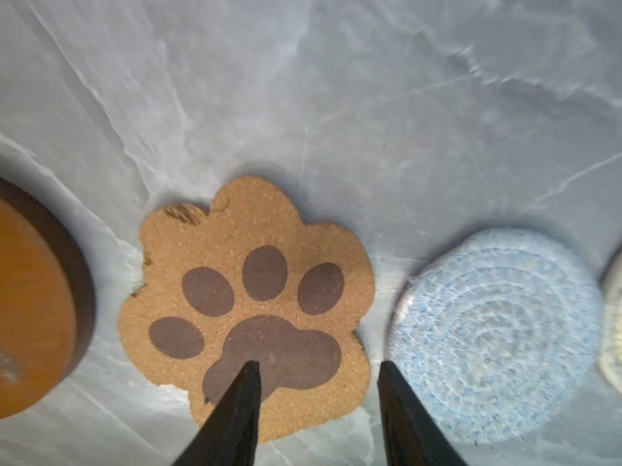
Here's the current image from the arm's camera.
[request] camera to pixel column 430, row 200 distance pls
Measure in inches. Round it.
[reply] 5
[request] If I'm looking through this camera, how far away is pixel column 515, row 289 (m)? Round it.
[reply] 0.12
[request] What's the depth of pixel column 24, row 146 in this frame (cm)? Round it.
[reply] 11
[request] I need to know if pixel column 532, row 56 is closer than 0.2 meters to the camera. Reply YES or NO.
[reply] YES.
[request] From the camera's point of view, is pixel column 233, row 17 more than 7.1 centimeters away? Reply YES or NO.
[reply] YES.
